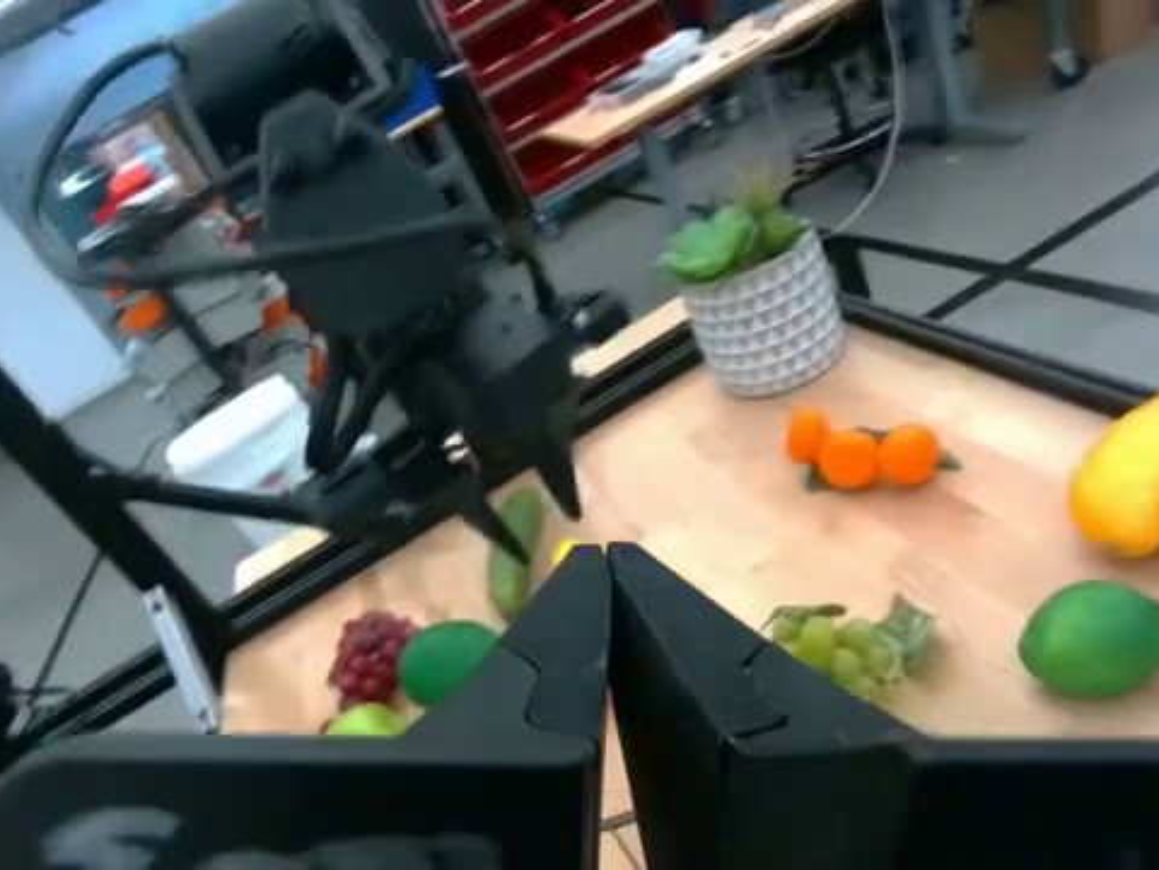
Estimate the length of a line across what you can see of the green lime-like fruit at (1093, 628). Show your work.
Actual span ≈ 5.6 cm
Edges: (1093, 581), (1093, 697)
Apparent span = 697 - 581 = 116 px
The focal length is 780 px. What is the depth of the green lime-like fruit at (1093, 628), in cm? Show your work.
Depth = focal length × actual span / apparent span = 780 × 5.6 / 116 = 37.7 cm
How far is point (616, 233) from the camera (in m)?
4.100
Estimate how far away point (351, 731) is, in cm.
52.6
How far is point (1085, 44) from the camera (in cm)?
301.5
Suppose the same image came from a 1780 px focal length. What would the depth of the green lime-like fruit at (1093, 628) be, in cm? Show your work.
Depth = focal length × actual span / apparent span = 1780 × 5.6 / 116 = 85.9 cm
